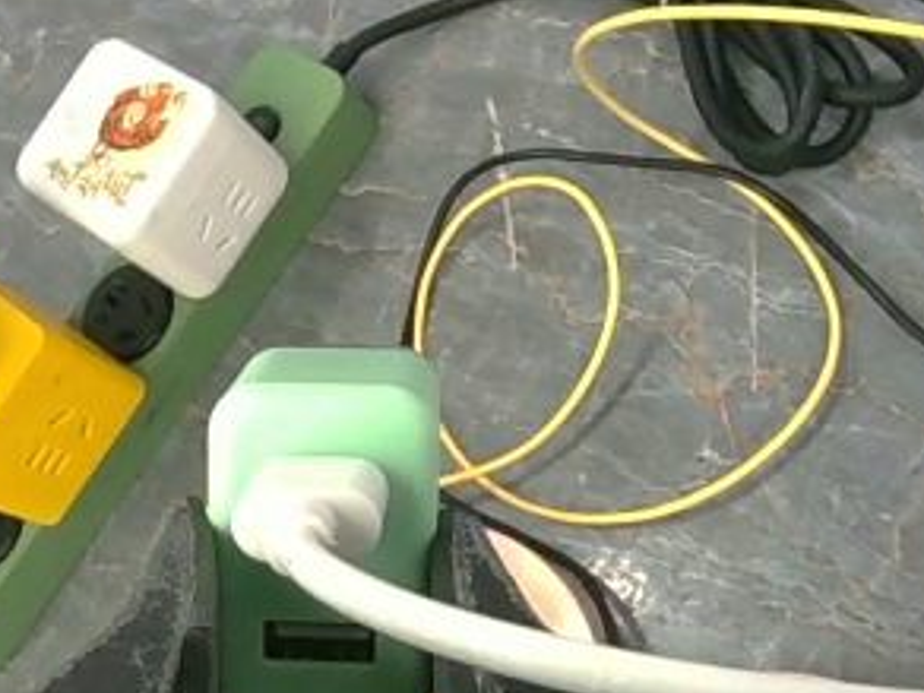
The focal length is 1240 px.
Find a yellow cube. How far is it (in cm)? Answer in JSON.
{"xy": [17, 450], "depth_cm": 38.7}
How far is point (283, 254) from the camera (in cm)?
44.4
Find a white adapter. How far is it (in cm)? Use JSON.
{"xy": [143, 153], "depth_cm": 37.6}
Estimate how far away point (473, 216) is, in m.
0.426
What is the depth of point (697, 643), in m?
0.353
